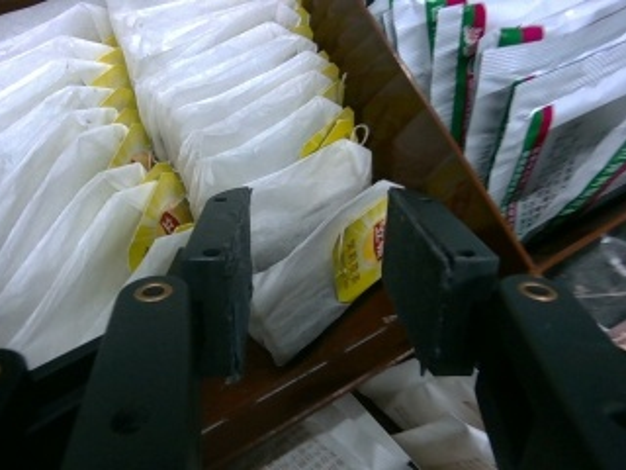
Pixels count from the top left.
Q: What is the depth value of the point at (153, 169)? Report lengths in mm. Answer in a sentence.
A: Seen from the camera, the point at (153, 169) lies at a depth of 114 mm.
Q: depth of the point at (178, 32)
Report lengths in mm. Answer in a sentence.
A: From the viewpoint of this photo, the point at (178, 32) is 116 mm away.
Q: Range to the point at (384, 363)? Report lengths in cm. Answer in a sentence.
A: The camera sees the point at (384, 363) at a depth of 10.3 cm.
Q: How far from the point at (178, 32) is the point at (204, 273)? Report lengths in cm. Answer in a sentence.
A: Measured in 3D, the distance from the point at (204, 273) to the point at (178, 32) is 7.9 cm.
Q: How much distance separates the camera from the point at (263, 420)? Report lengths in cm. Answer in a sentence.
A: The distance from the camera to the point at (263, 420) is 10.0 cm.
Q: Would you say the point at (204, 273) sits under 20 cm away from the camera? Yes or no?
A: yes
